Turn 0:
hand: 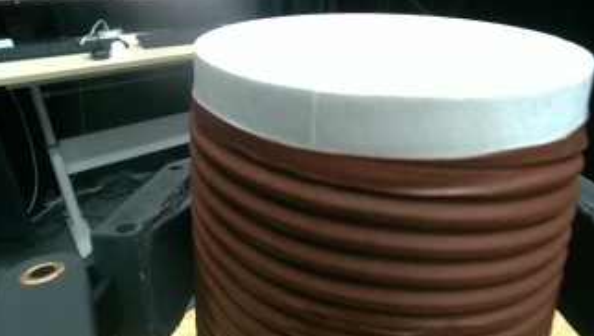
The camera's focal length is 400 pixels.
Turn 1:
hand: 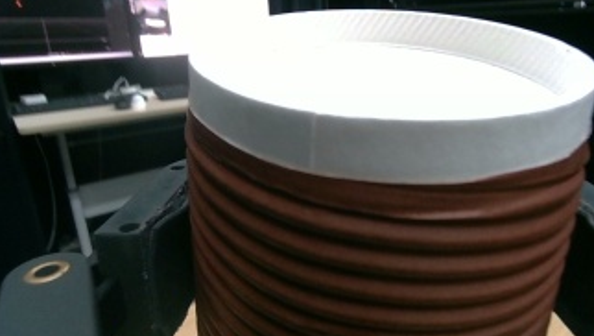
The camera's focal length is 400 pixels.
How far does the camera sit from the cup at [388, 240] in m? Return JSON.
{"answer_m": 0.05}
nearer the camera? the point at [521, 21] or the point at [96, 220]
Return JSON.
{"answer": "point at [521, 21]"}
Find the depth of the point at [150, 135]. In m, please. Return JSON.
{"answer_m": 1.88}
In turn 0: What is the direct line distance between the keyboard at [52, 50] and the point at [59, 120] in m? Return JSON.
{"answer_m": 0.36}
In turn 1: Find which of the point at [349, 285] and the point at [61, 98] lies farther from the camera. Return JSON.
{"answer": "point at [61, 98]"}
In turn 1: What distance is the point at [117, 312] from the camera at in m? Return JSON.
{"answer_m": 0.07}
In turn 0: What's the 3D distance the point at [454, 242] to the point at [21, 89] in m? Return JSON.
{"answer_m": 1.83}
